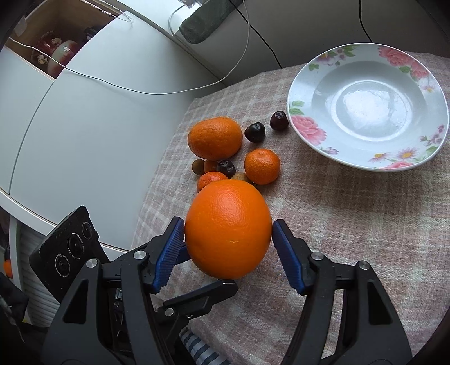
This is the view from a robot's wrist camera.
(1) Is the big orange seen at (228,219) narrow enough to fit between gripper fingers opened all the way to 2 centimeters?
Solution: Nope.
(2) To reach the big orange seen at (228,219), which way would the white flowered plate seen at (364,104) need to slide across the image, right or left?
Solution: Left.
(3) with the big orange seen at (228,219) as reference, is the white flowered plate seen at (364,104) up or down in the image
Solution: Up.
